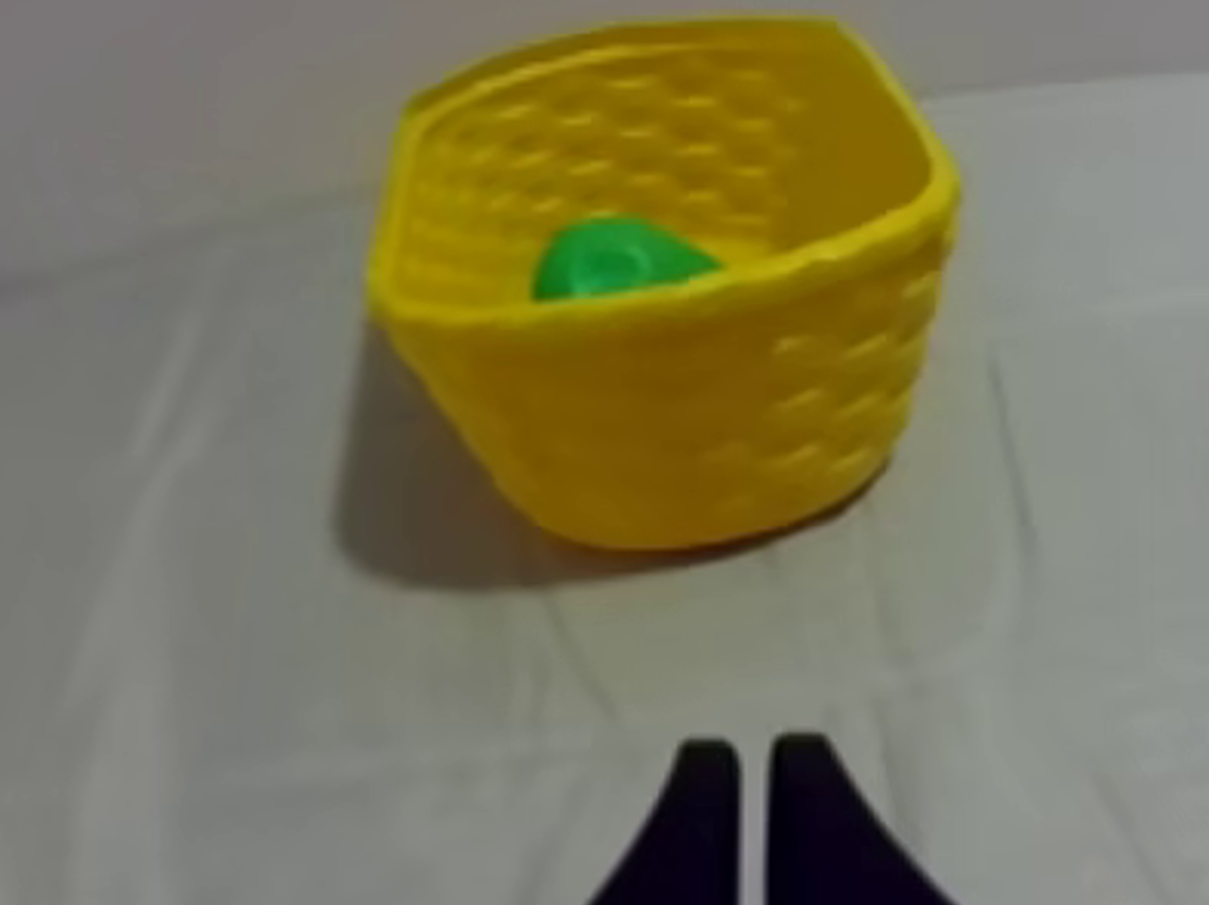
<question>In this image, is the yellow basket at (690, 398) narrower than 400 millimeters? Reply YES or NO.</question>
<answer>YES</answer>
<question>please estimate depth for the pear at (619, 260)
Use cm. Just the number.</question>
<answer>45.3</answer>
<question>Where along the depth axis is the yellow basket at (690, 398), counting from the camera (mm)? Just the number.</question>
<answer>353</answer>
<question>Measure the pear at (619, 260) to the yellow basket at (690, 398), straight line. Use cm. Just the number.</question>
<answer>12.3</answer>
